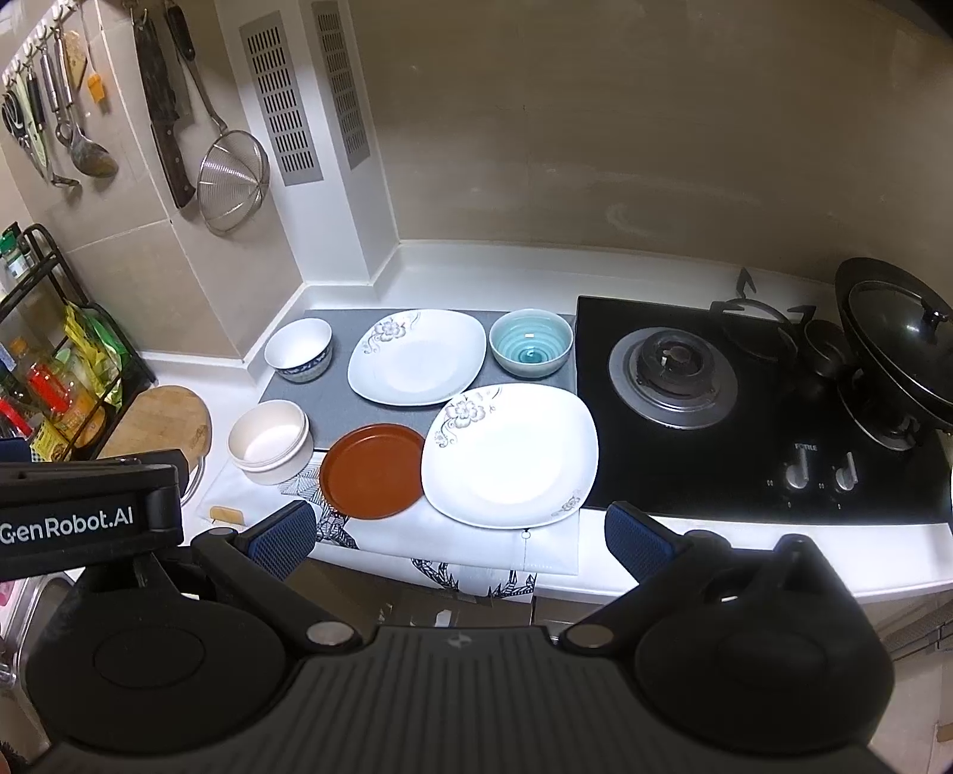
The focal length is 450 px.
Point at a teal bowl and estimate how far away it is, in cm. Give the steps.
Position in the image: (530, 342)
Edge pixels: (489, 344), (572, 344)
Size in the image = 572 − 489 = 83 px
Real size ≈ 12.3 cm
Depth = focal length × real size ÷ size in the image = 450 × 12.3 ÷ 83 = 66.7 cm
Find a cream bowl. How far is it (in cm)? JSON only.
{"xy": [271, 439], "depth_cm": 61.6}
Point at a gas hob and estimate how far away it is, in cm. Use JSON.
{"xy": [676, 375], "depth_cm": 57.8}
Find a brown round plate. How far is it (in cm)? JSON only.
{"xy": [373, 471], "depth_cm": 57.3}
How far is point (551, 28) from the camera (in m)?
0.488
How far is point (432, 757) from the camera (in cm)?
3.6
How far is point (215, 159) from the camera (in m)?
0.483
